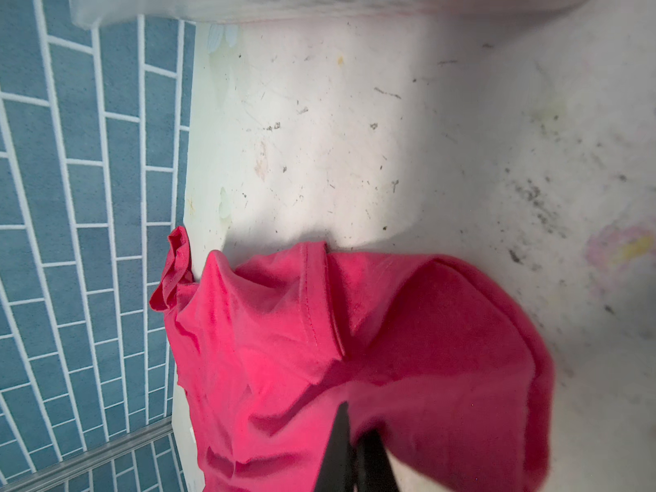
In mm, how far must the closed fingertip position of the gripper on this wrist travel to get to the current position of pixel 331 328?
60

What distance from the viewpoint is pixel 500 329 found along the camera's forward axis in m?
0.097

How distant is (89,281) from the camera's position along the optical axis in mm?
493

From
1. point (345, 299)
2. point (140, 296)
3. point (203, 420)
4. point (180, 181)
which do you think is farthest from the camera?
point (140, 296)

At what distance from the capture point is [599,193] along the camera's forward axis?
77 millimetres

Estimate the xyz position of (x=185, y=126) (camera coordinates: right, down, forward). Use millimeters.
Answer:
(-212, -167, 443)

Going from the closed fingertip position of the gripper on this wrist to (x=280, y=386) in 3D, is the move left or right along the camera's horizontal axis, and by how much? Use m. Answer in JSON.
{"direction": "left", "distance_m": 0.044}

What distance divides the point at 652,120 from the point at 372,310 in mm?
116

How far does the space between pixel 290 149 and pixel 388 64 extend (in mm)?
95

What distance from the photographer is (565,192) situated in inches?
3.28

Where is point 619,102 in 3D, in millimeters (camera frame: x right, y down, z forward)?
(83, -38, 73)

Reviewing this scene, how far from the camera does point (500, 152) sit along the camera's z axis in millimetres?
98

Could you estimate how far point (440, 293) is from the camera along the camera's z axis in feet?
0.378

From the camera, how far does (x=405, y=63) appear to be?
128 mm

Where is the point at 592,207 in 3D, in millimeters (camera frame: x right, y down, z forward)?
(82, -11, 78)

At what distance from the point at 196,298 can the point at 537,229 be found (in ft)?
1.139

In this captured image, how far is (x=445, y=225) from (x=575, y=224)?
0.145ft

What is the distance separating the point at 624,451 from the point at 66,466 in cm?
102.2

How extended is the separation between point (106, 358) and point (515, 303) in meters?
0.743

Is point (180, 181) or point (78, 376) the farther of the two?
point (78, 376)

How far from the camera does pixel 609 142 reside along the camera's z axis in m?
0.075

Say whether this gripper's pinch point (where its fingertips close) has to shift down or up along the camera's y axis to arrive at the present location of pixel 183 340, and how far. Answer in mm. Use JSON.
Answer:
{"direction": "down", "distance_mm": 85}

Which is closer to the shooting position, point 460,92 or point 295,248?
point 460,92

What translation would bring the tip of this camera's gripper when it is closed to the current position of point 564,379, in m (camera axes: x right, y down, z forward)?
(0.073, -0.011, -0.007)

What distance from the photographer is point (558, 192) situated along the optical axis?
85 mm

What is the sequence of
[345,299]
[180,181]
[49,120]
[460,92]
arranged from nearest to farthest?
[460,92]
[345,299]
[49,120]
[180,181]

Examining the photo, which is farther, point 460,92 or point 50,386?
point 50,386
